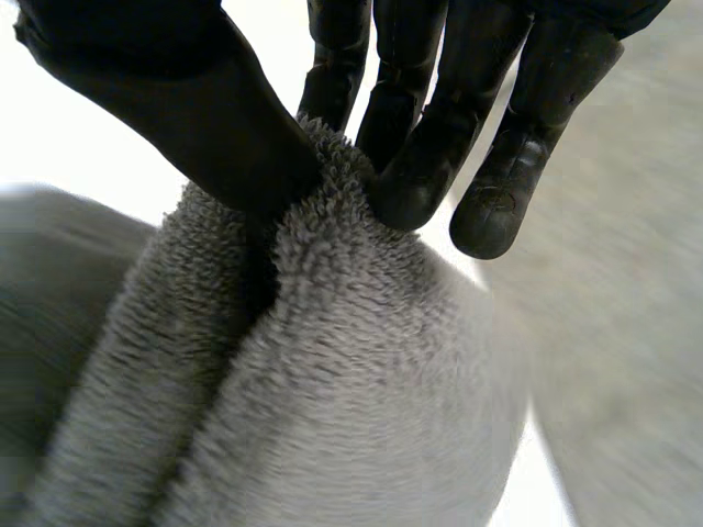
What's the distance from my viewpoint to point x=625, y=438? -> Point x=625, y=438 sits 0.550 m from the camera.
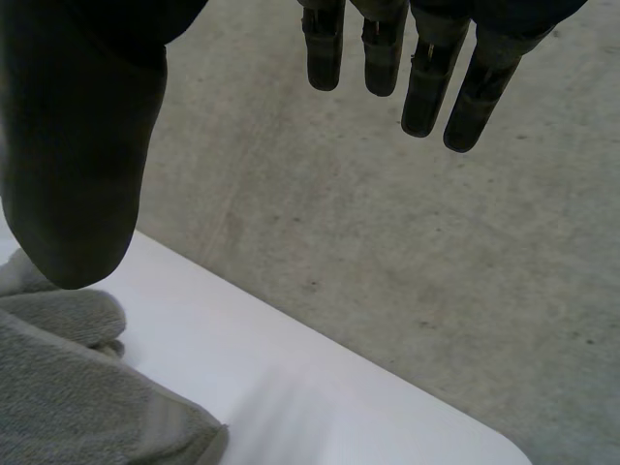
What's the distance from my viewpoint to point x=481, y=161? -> Point x=481, y=161 sits 0.597 m from the camera.
